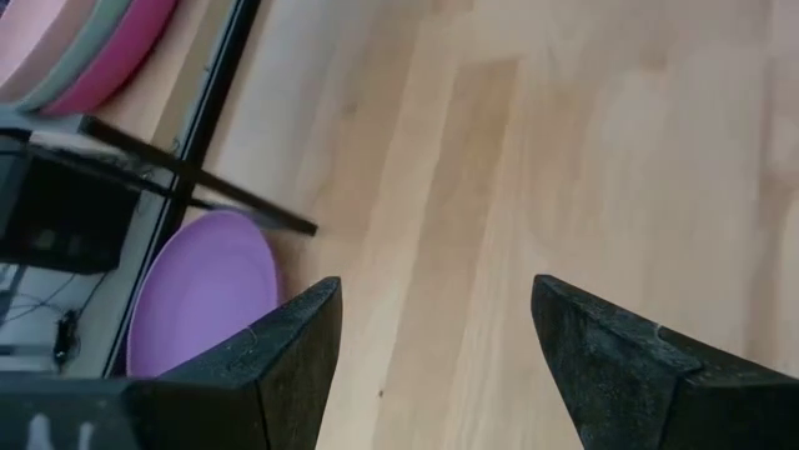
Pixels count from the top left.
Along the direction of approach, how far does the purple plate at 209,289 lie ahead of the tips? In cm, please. Approx. 24.8 centimeters.
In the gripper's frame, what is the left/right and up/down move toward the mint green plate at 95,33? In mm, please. The gripper should go 176 millimeters left and 81 millimeters up.
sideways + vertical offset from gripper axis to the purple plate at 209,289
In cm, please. To center the purple plate at 209,289 on the tool axis, the gripper moves 19.8 centimeters left and 13.1 centimeters down.
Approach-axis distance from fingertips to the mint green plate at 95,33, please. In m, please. 0.141 meters.
